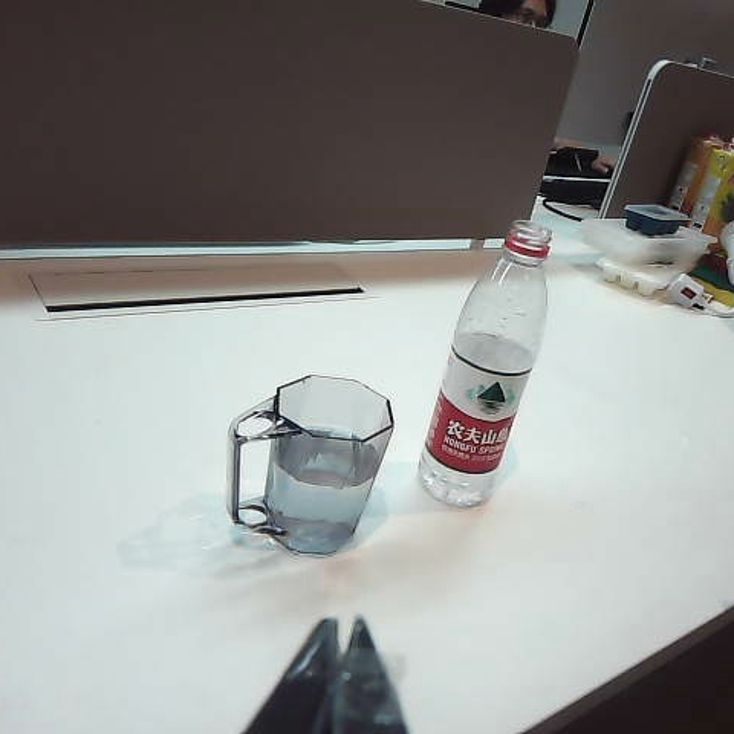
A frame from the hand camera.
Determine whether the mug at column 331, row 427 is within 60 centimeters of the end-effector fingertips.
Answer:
Yep
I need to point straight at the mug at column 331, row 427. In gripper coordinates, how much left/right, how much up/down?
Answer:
Aligning the claw with the mug at column 331, row 427 in the gripper frame takes 5.0 centimeters to the left and 19.1 centimeters down.
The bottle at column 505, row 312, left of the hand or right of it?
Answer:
Going by the photo, right.
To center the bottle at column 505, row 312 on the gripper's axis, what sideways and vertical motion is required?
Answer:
The gripper should go 7.3 centimeters to the right and 12.6 centimeters down.
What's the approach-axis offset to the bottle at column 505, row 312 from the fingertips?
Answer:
Looks like 39.1 centimeters.
